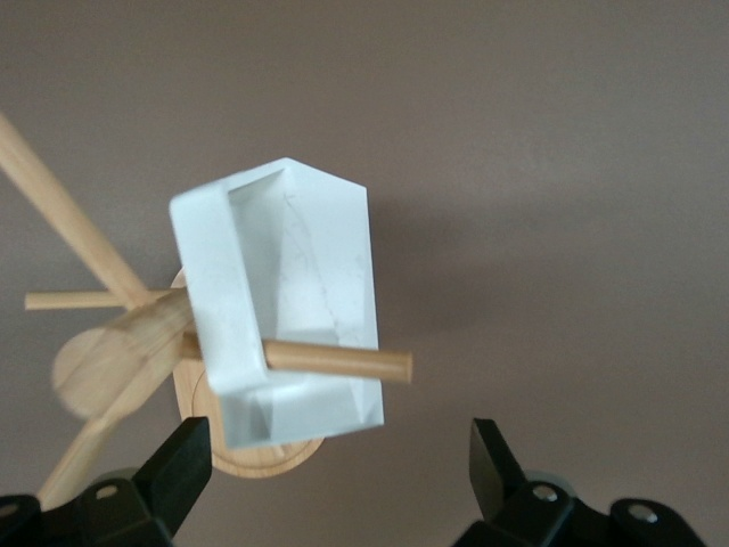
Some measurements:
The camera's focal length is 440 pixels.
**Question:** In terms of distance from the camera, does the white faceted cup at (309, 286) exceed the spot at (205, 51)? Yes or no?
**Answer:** No

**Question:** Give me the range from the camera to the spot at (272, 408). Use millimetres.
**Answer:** 161 mm

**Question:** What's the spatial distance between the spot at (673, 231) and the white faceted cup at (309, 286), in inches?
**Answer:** 18.6 in

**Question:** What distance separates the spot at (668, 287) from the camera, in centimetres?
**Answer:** 47.8 cm

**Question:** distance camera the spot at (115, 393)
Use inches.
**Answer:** 4.5 in

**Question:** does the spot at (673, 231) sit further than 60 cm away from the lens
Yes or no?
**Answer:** No

